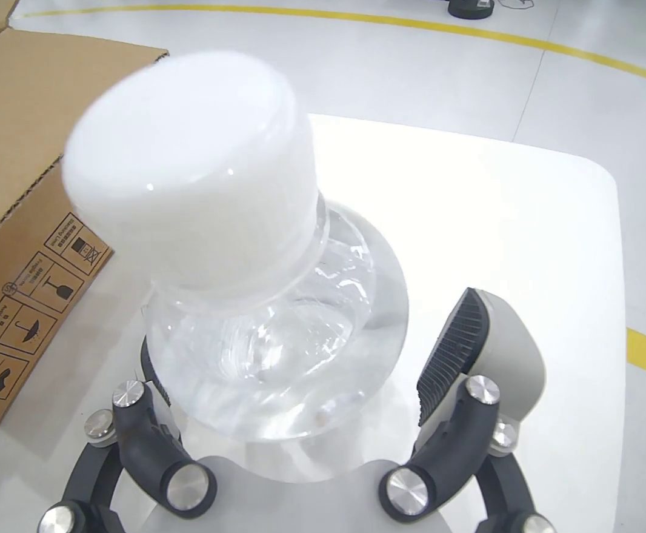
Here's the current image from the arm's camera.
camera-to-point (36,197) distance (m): 0.178
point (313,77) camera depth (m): 1.581
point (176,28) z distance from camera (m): 2.042
